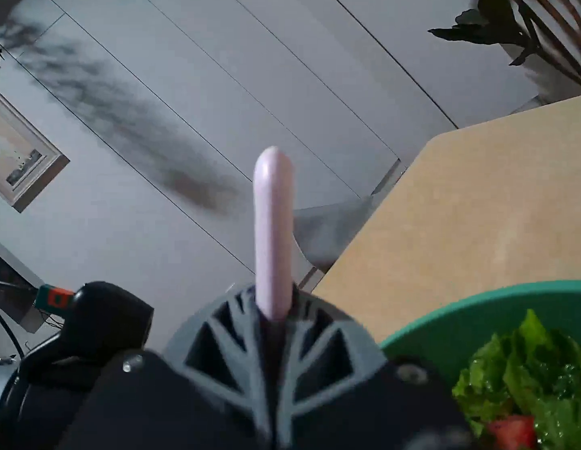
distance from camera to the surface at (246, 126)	2.313 m
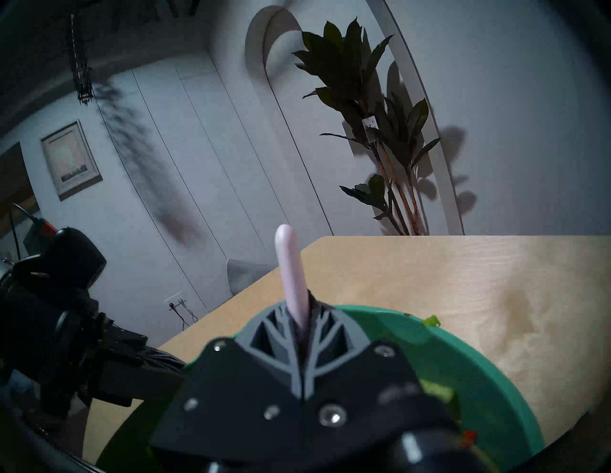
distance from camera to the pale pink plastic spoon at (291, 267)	0.093 m
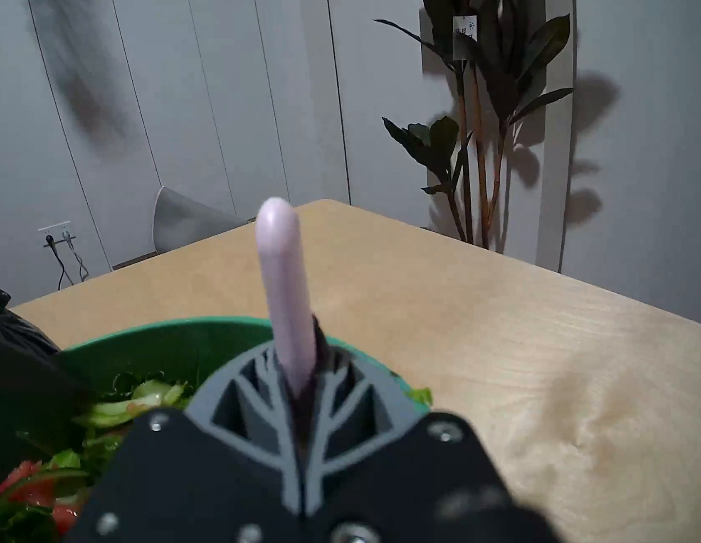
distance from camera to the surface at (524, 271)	0.372 m
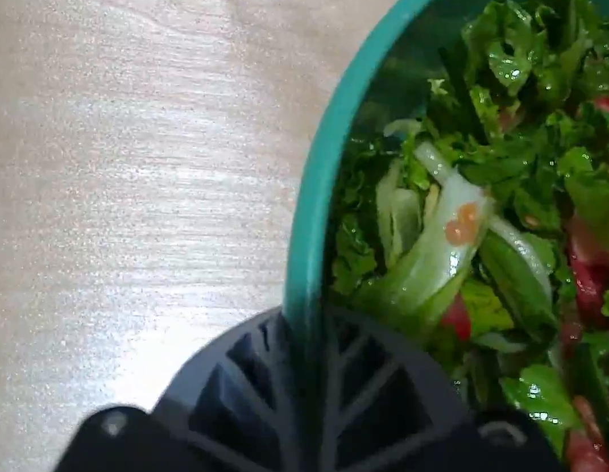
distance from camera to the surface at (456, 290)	0.130 m
